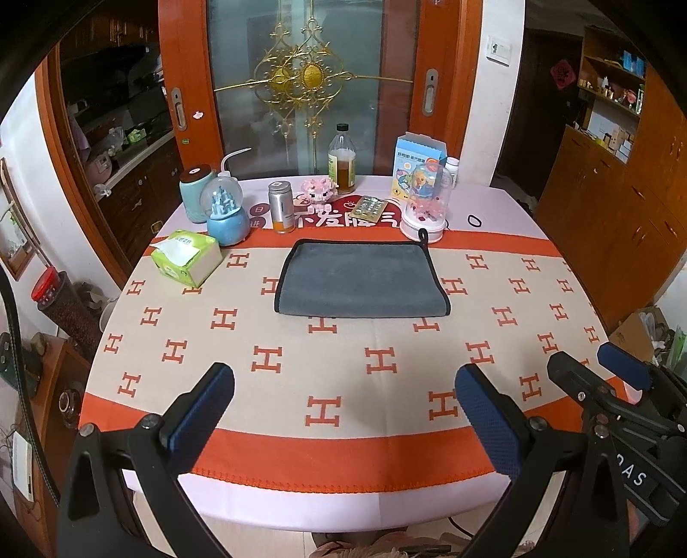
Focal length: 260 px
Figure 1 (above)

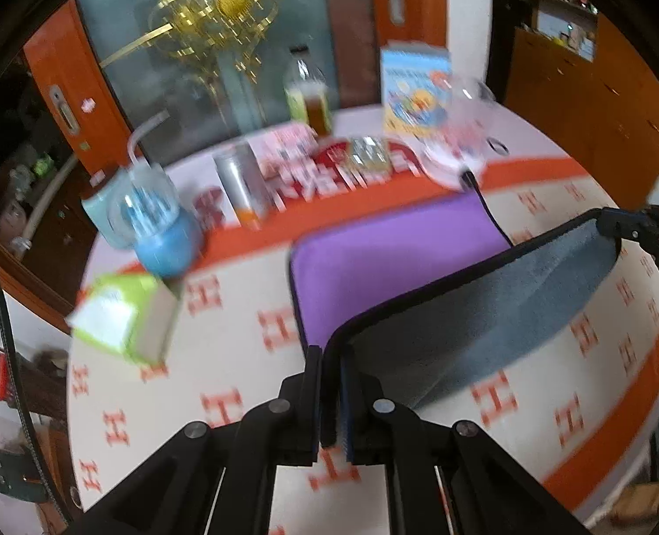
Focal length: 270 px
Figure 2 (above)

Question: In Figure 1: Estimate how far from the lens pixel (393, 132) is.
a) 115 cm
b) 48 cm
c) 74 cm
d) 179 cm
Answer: c

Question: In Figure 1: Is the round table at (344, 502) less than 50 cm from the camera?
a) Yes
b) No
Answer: a

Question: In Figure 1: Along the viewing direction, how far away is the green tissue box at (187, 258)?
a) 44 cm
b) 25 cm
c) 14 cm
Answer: a

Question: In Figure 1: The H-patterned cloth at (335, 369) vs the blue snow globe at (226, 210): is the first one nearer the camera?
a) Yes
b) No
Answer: a

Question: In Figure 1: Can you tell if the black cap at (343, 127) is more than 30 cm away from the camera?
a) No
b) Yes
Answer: b

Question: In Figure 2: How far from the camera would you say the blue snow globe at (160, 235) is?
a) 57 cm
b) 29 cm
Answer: b

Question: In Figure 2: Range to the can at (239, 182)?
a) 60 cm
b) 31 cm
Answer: b

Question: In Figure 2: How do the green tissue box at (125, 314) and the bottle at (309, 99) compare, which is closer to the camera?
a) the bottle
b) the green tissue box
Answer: b

